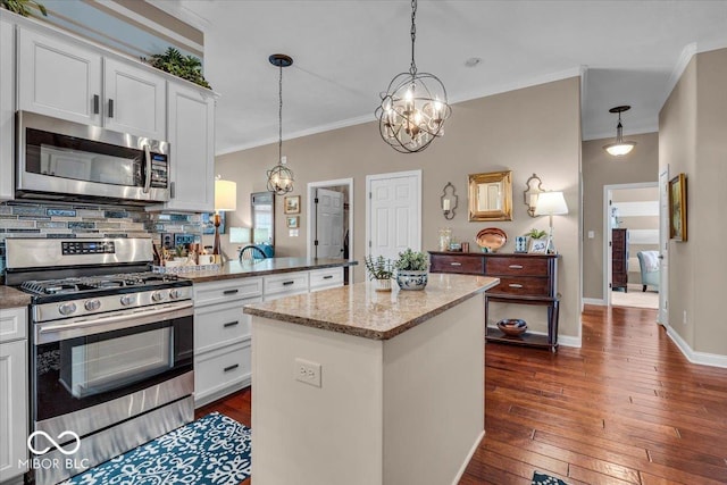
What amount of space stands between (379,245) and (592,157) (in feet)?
13.5

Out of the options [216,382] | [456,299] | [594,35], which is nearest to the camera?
[456,299]

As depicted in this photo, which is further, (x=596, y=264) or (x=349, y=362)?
(x=596, y=264)

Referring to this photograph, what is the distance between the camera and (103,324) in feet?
6.35

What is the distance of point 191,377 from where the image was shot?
2.40 m

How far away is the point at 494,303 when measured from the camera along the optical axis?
4508 millimetres

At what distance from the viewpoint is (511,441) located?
2.18 metres

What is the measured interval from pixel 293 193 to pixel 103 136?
164 inches

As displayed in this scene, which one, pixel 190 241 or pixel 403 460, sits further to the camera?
pixel 190 241

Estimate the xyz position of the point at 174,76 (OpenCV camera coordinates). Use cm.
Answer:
(-141, -124, 273)

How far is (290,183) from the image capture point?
473 cm

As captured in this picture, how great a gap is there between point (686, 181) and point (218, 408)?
481 cm

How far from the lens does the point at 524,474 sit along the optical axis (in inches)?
74.0

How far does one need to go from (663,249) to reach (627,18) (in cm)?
321

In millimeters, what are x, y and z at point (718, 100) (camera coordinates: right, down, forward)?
(3305, -1322, 3418)

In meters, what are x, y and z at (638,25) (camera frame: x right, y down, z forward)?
(2.36, -1.86, 3.14)

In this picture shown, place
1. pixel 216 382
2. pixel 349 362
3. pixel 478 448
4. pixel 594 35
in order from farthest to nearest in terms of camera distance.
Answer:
pixel 594 35 → pixel 216 382 → pixel 478 448 → pixel 349 362

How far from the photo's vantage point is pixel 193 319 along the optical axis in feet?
7.98

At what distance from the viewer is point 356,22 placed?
312 centimetres

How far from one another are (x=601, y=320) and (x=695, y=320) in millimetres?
1801

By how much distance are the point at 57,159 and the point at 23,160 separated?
155 millimetres

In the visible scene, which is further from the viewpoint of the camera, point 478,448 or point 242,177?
point 242,177

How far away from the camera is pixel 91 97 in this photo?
2293mm
